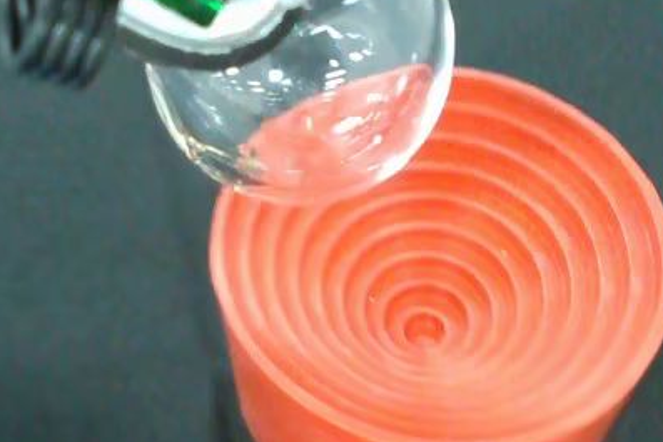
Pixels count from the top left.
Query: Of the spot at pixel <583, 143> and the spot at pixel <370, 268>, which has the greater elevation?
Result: The spot at pixel <583, 143>
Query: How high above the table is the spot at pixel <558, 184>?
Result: 0.043 m
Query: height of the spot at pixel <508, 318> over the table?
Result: 0.027 m
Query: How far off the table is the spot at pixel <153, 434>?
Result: 0.000 m
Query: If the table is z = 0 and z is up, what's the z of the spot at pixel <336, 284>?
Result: 0.032 m
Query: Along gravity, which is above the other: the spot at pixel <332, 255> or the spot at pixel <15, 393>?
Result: The spot at pixel <332, 255>
